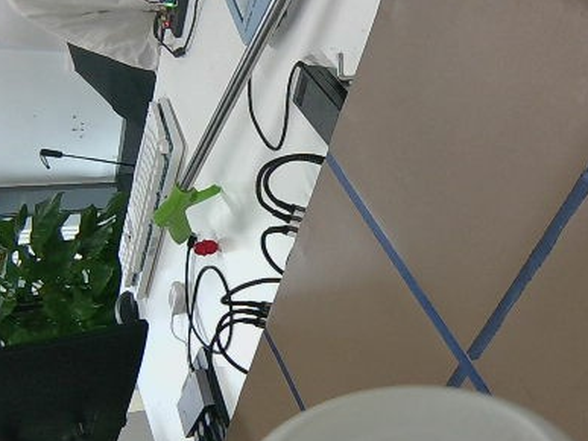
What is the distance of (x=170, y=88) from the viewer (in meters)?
1.24

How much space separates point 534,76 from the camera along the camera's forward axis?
412mm

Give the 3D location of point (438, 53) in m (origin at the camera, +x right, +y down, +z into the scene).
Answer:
(0.101, -0.116, 0.489)

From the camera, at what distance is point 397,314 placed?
1.822 feet

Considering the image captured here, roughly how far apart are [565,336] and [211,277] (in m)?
0.78

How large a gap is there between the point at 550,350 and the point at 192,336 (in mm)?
880

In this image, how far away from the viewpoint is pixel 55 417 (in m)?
1.02

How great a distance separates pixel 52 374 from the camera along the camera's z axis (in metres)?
0.94

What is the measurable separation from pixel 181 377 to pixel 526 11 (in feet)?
3.36

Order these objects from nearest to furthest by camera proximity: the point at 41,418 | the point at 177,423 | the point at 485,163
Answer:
the point at 485,163 < the point at 41,418 < the point at 177,423

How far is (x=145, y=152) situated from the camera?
4.279 feet

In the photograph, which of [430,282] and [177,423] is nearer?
[430,282]

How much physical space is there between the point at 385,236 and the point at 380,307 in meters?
0.06

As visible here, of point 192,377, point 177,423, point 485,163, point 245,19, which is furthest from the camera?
point 177,423

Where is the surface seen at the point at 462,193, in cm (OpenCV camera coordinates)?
(11.5, -1.8, 47.7)

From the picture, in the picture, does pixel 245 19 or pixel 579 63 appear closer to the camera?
pixel 579 63

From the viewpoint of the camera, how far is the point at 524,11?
41.5 cm

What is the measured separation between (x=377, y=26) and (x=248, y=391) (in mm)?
469

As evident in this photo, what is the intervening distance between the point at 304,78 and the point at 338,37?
5.5 centimetres

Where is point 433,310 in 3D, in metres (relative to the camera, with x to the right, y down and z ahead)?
(0.103, 0.067, 0.514)

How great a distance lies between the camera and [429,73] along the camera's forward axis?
499 millimetres

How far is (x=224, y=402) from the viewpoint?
110.4 centimetres

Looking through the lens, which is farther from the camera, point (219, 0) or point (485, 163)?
point (219, 0)
